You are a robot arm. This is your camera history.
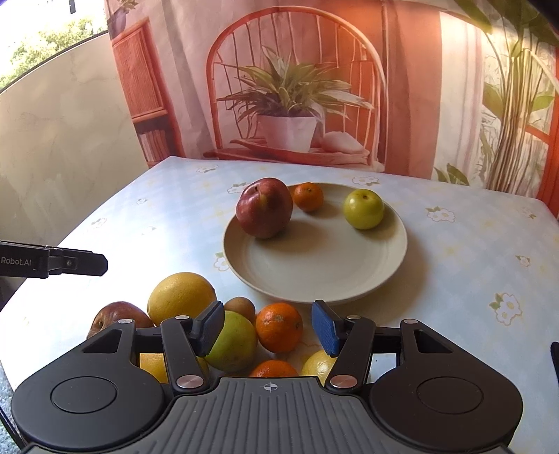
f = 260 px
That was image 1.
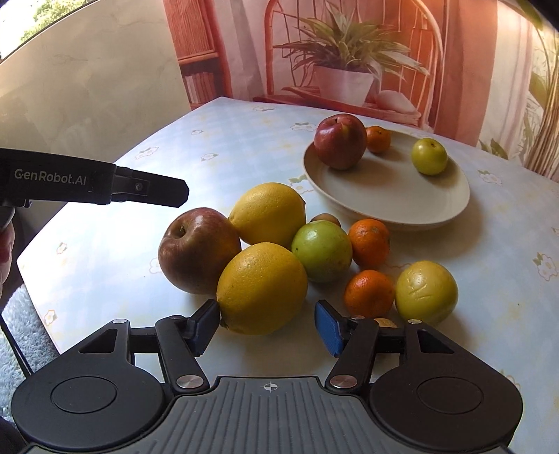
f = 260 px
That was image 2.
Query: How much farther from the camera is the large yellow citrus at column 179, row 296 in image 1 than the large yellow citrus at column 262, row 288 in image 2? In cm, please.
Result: 6.7 centimeters
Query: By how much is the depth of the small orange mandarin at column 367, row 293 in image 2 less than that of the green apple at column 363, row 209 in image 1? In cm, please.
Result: 11.2 centimeters
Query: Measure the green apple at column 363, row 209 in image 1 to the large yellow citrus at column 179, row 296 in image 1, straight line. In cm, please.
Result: Approximately 20.6 centimeters
